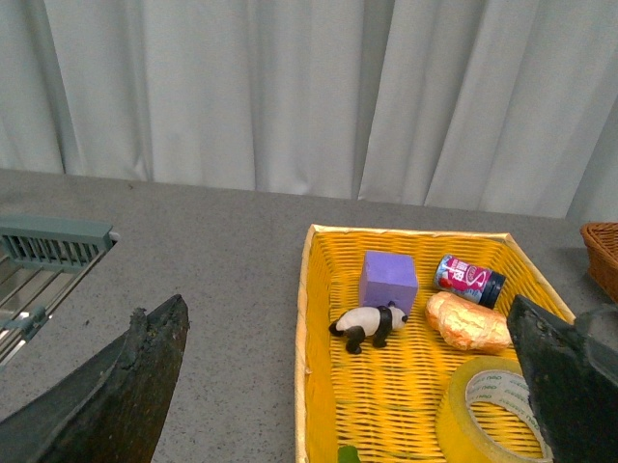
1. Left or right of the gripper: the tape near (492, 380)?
Right.
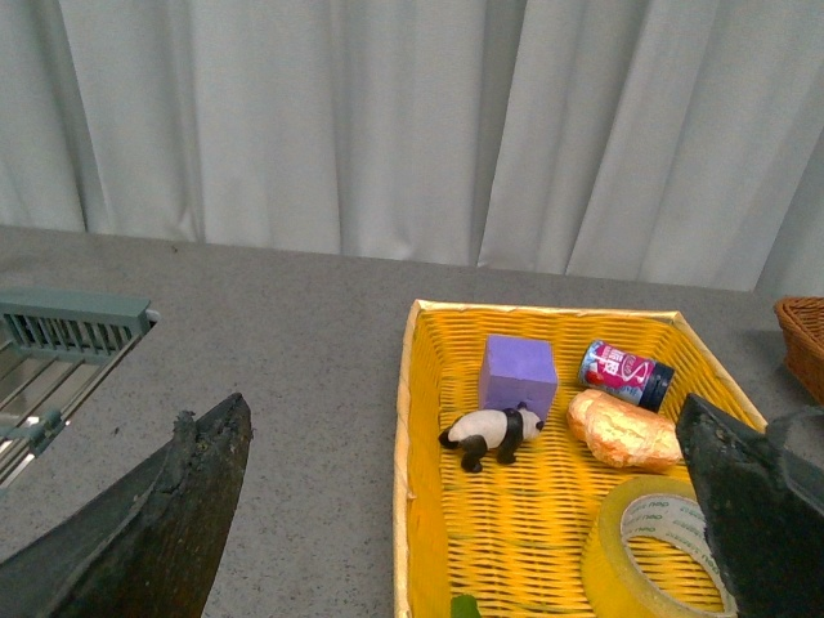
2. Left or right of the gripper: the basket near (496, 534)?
Right.
